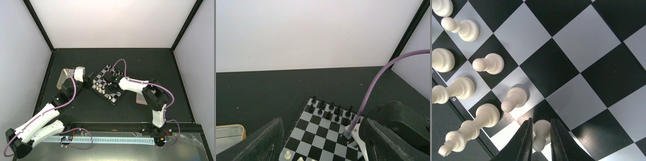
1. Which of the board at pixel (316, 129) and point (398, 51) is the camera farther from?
point (398, 51)
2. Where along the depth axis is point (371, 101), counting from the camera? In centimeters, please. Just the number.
55.6
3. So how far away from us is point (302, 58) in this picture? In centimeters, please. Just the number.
63.9
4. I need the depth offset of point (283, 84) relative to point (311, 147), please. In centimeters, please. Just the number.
19.0
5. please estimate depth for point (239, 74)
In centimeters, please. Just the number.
53.6
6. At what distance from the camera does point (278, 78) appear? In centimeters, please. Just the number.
55.8
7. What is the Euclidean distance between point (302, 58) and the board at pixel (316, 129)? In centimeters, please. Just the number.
36.3
